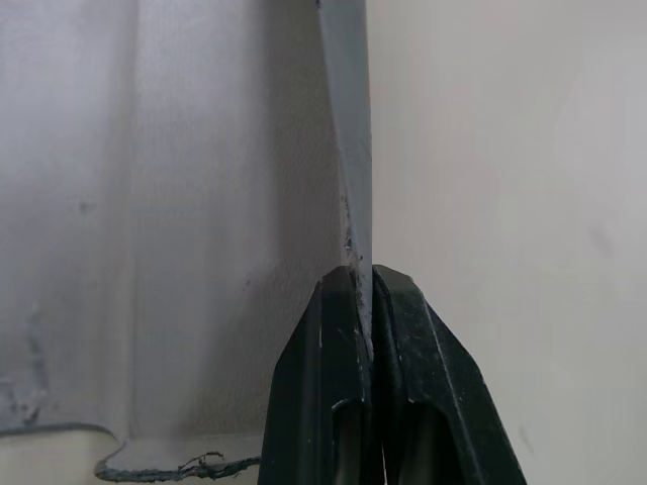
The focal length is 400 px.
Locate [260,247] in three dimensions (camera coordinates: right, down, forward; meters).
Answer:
(-0.017, 0.001, 0.107)

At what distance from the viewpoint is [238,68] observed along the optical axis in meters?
0.119

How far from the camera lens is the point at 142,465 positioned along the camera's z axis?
90mm

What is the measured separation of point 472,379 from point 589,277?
65 millimetres

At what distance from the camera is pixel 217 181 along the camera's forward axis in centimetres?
11.1

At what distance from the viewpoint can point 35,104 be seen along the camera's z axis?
0.386 feet

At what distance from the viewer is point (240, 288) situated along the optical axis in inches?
4.13

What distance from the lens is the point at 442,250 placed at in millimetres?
105

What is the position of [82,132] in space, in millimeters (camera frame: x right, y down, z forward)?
(-70, -32, 115)

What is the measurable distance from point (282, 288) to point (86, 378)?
0.053 metres

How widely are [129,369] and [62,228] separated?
4.3 cm

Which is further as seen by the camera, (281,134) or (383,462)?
(281,134)

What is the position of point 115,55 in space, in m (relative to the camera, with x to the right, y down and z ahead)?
(-0.064, -0.057, 0.120)

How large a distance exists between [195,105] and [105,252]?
49 millimetres

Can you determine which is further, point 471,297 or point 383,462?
point 471,297

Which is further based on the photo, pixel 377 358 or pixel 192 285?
pixel 192 285

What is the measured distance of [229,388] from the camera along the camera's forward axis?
9.7 cm

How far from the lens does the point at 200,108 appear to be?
0.117 meters

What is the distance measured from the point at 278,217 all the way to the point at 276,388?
5.5 centimetres

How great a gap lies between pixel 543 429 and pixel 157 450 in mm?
93

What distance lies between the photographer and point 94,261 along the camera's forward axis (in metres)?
0.105
